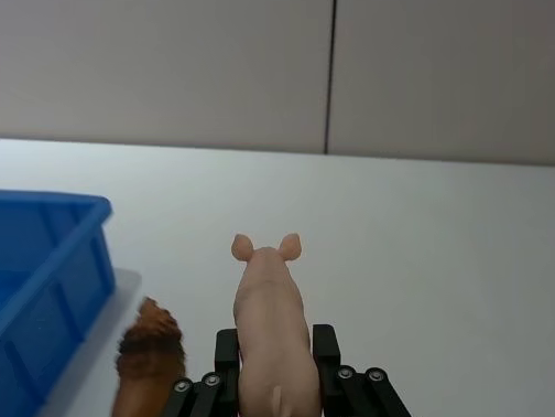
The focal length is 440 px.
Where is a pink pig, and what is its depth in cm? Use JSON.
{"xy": [279, 382], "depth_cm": 14.4}
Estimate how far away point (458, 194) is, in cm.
44.4
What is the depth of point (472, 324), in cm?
30.2
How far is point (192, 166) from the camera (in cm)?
50.5
